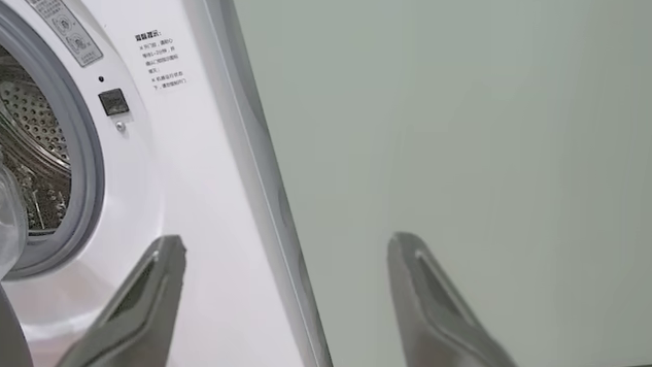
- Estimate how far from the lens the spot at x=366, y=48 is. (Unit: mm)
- 432 mm.
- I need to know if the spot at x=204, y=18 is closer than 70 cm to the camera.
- Yes.
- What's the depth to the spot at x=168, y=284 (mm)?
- 94 mm.
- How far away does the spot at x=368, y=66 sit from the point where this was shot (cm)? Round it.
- 44 cm.
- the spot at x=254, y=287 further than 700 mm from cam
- No.
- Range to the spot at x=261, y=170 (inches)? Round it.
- 19 in.
